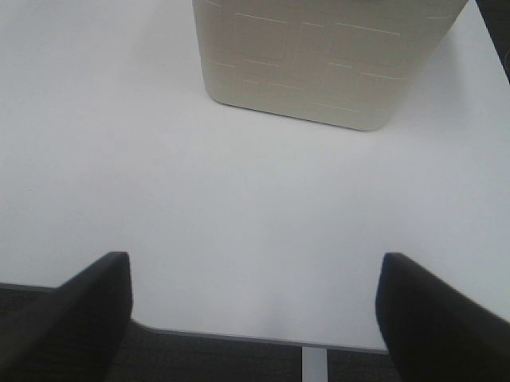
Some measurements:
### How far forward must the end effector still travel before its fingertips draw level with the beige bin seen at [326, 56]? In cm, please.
21.7 cm.

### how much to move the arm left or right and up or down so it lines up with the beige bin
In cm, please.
That's 5.9 cm right and 5.0 cm up.

